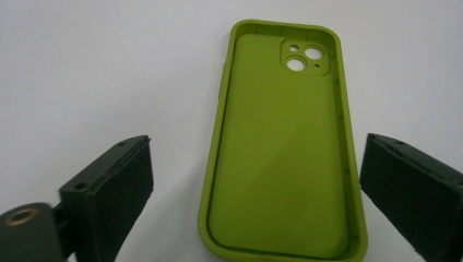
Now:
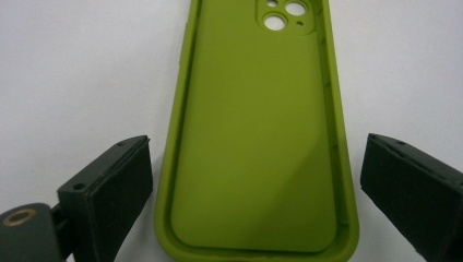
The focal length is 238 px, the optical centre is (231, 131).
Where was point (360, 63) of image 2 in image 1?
[369, 102]
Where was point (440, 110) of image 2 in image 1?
[439, 145]
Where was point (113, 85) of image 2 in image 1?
[161, 110]
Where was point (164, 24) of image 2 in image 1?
[204, 62]
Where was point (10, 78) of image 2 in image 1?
[81, 100]
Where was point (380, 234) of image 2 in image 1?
[386, 249]
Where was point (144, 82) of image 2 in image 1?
[187, 108]
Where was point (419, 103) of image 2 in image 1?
[421, 138]
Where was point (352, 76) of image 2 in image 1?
[361, 113]
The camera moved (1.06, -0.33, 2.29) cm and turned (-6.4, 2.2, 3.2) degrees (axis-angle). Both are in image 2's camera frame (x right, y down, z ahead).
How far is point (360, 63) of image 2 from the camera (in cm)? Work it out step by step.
In image 1: (369, 102)
Lens distortion: small
With the camera's turn undone = (369, 102) rotated by (6.4, -2.2, -3.2) degrees = (357, 68)
Shift in y = 68 - 63 = 5 px, too small to triangulate
Estimated depth ~ 13.1 cm
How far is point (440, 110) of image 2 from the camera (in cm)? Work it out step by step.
In image 1: (439, 145)
Lens distortion: small
With the camera's turn undone = (439, 145) rotated by (6.4, -2.2, -3.2) degrees = (424, 107)
Shift in x = 424 - 440 = -16 px
Pixels from centre = 424 - 231 = 193 px
Depth = (focal length * move right - pixels from centre * move ahead) / shift = (238 * 1.06 - 193 * 2.29) / (-16) = (252.28 - 441.97) / (-16) = -189.69 / (-16) = 11.9 cm
